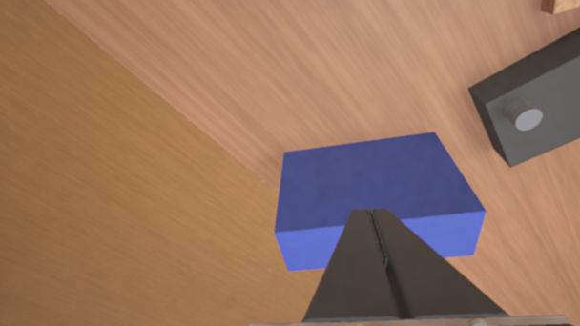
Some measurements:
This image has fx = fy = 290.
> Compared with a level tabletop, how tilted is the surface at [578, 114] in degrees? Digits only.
0
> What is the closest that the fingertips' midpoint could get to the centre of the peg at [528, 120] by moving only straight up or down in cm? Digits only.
12.3
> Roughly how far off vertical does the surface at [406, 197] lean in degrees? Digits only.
0
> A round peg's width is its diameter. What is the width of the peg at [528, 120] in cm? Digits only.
1.7
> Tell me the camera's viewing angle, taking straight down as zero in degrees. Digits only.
38
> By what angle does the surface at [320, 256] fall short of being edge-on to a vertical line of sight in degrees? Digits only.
90
